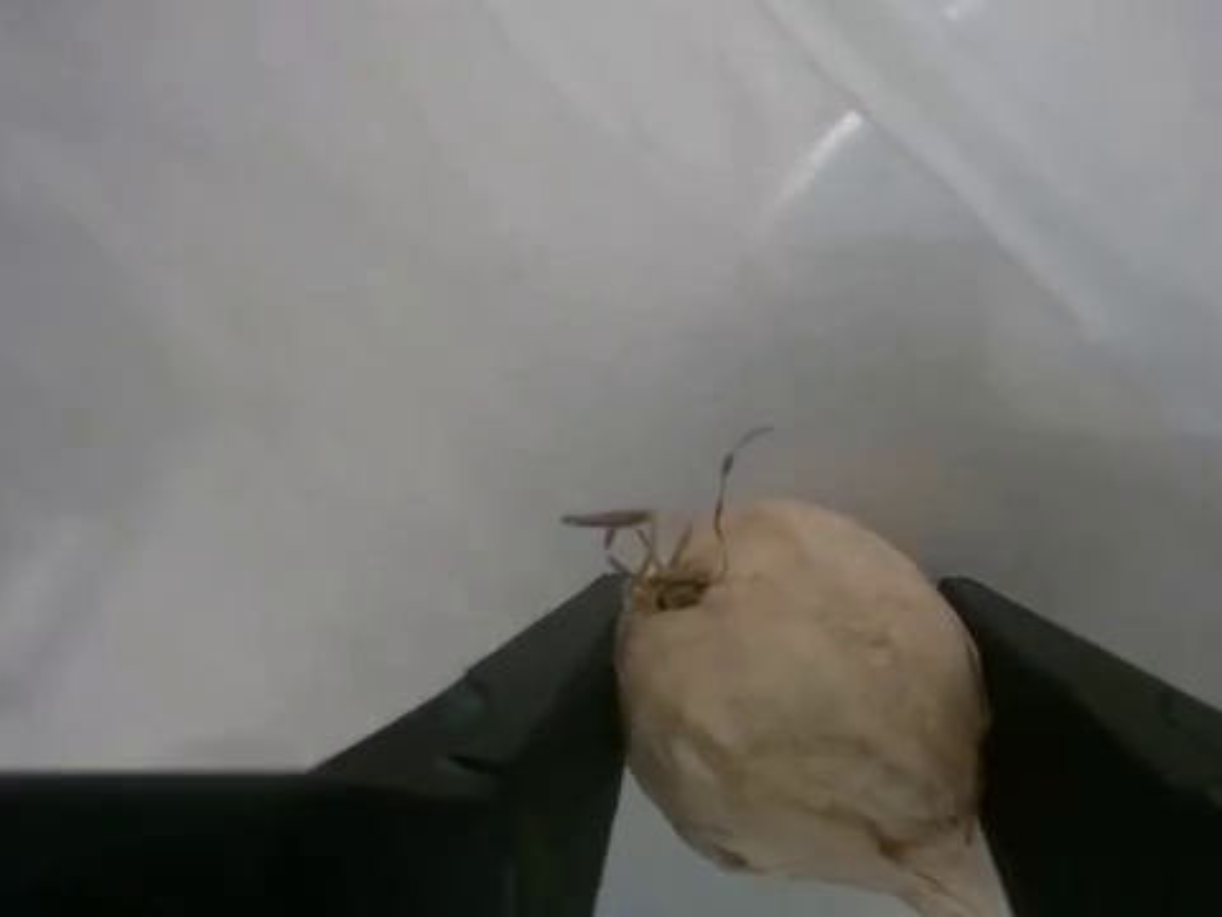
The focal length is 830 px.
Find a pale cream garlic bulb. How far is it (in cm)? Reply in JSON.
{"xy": [805, 714], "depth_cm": 8.1}
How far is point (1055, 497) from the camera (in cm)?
10.9
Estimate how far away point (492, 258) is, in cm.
11.8
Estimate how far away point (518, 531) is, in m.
0.123
